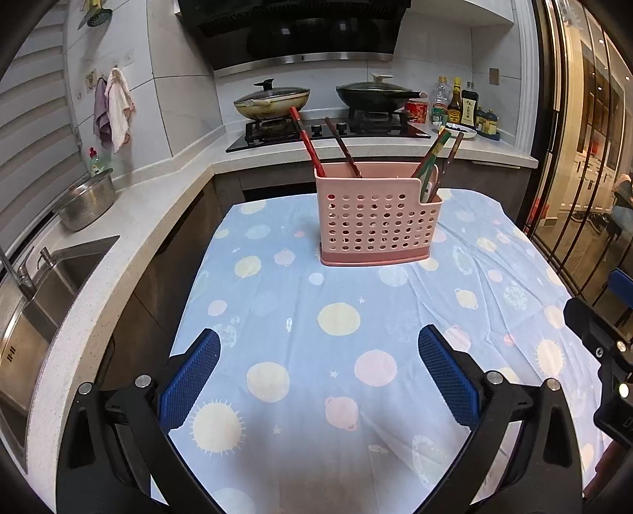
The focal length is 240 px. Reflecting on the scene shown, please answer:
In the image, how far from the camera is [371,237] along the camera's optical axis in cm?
34.6

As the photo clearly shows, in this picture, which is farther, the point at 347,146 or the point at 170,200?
the point at 347,146

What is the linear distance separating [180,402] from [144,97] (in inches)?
35.03

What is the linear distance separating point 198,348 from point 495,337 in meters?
0.339

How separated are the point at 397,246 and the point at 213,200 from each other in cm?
63.4

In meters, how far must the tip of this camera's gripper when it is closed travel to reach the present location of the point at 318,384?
0.151

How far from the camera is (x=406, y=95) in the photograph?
63.1 centimetres

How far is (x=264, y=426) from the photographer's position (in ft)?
0.673

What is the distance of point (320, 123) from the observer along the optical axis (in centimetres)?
97.7

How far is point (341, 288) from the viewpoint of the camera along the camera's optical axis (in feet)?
1.131

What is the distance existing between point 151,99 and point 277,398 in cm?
87.6

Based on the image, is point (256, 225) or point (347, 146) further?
point (347, 146)

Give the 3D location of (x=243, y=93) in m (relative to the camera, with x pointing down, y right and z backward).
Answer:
(-0.844, -0.380, -1.012)

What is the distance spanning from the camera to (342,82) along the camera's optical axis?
0.999m

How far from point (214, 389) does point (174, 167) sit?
2.435 ft

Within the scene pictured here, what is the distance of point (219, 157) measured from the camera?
2.437 feet

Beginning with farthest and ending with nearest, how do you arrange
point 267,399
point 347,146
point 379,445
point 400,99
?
point 400,99 → point 347,146 → point 267,399 → point 379,445

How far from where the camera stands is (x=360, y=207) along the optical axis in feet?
1.036

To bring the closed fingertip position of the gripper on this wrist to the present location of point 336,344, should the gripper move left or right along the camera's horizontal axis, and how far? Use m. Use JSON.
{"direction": "right", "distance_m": 0.024}

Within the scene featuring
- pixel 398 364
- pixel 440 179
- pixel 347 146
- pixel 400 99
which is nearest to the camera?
pixel 398 364

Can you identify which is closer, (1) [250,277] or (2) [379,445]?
(2) [379,445]

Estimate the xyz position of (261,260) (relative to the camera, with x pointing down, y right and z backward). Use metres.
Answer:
(0.006, -0.093, -0.400)

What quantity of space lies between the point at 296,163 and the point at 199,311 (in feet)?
1.847

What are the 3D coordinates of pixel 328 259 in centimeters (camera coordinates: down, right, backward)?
(0.5, 1.8, -37.9)

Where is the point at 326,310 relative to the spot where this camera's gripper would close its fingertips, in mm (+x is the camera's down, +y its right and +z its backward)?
(36, 12, -186)

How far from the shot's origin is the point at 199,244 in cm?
63.5

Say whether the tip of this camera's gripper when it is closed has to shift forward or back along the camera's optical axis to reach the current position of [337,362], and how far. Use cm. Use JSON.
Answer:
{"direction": "forward", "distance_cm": 12.9}
